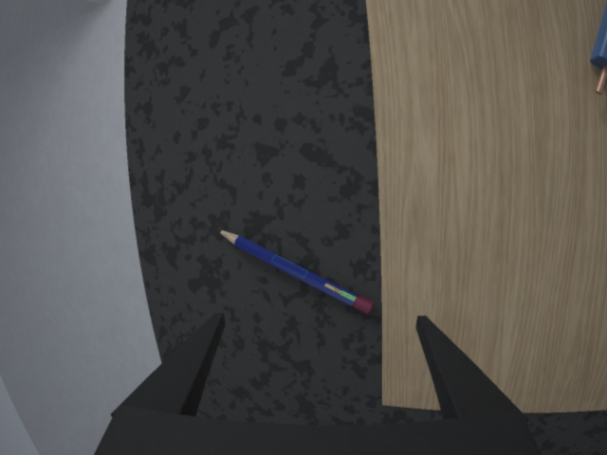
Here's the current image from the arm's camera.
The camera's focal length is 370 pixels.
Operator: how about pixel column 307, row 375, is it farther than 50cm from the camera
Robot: No.
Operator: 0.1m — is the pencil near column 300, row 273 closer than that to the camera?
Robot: No.
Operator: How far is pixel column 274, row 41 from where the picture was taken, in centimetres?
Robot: 20.4
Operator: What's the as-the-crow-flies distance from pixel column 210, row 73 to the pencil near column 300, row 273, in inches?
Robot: 5.6
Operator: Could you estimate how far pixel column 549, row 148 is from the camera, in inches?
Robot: 6.2
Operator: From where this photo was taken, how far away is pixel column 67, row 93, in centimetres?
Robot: 151.3
